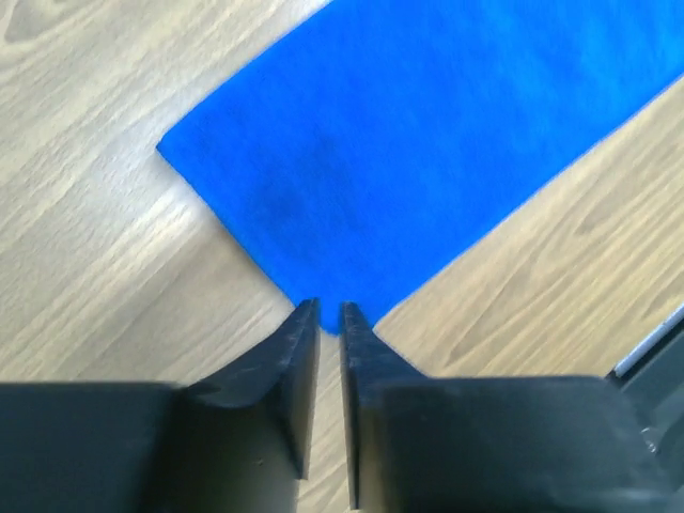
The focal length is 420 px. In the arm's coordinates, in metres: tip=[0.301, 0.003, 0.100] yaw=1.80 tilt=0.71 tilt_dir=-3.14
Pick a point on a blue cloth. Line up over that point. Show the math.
Blue cloth: pixel (392, 127)
Going straight down, the gripper lands at: (304, 260)
Offset right in the picture ≈ 0.050 m
Offset up in the picture ≈ 0.073 m
Picture right, in the arm's axes = (cos(yaw), sin(yaw)) = (cos(1.80), sin(1.80)) = (-0.227, 0.974)
Picture up, in the arm's axes = (-sin(yaw), cos(yaw)) = (-0.974, -0.227)
Move = offset right × picture right + offset up × picture up = 0.050 × (-0.227, 0.974) + 0.073 × (-0.974, -0.227) = (-0.082, 0.032) m
New position = tip + move = (0.301, 0.003) + (-0.082, 0.032) = (0.219, 0.035) m
Length of the move = √((-0.082)² + 0.032²) = 0.088 m
Lined up before moving (within 0.02 m)? 0.088 ≥ 0.02, so no
